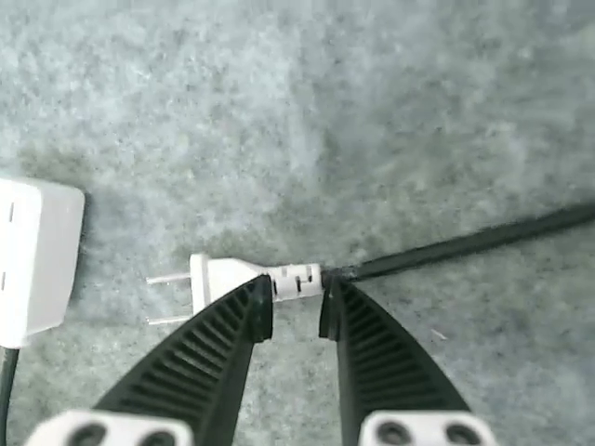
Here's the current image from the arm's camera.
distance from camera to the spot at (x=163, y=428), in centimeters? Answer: Roughly 7.3 centimeters.
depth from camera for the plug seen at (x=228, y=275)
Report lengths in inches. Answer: Close to 5.2 inches.
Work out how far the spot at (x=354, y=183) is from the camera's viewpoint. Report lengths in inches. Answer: Roughly 4.7 inches from the viewpoint.
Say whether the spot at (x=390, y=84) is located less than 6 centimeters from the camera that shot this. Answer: no
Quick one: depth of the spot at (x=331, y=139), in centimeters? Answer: I'd estimate 12.0 centimeters.
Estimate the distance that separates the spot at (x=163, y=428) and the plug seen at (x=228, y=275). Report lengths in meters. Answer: Roughly 0.062 meters.
